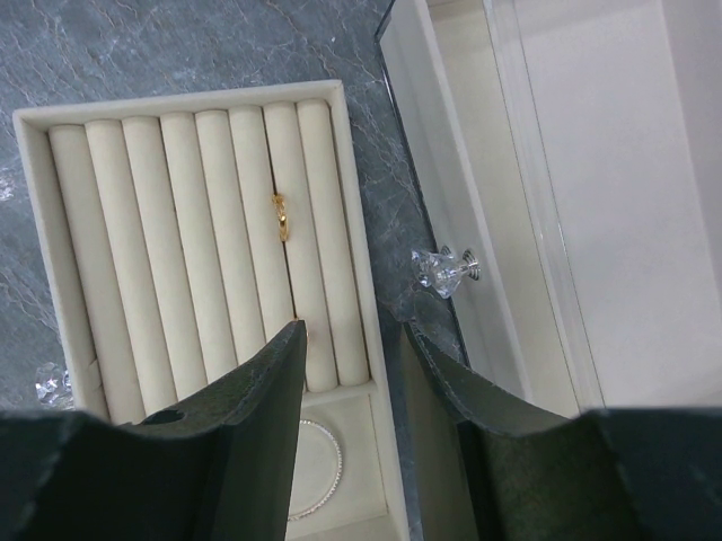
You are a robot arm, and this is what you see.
Query: What is the true 3D distance from the spot at (190, 259) to the spot at (313, 374)? Measure in centimetres.
Result: 7.9
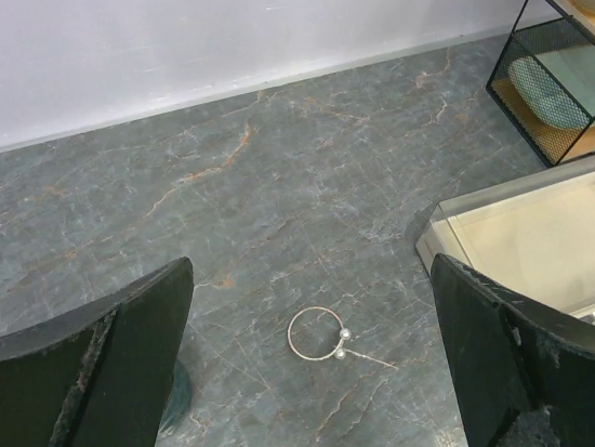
Query: What is the true 3D distance from the spot at (361, 155) to the spot at (491, 57)? Measure in centimetres.
Result: 28.8
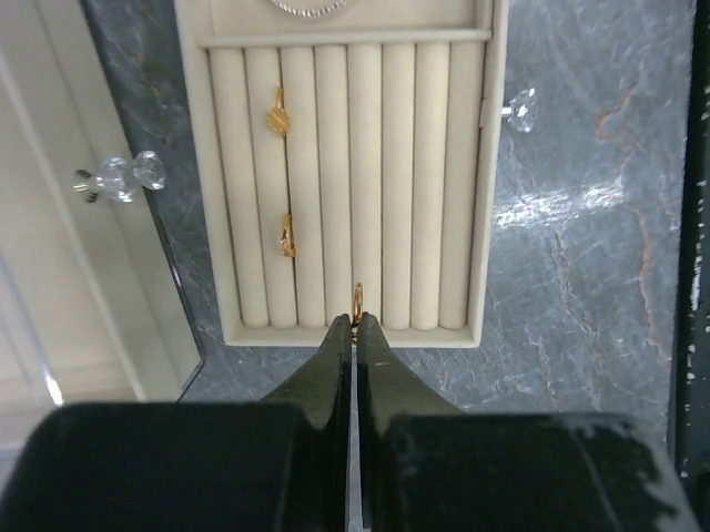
Query: What is the true 3D distance from the spot at (133, 48) to the spot at (21, 190)? Measure in centimetres.
Result: 8.4
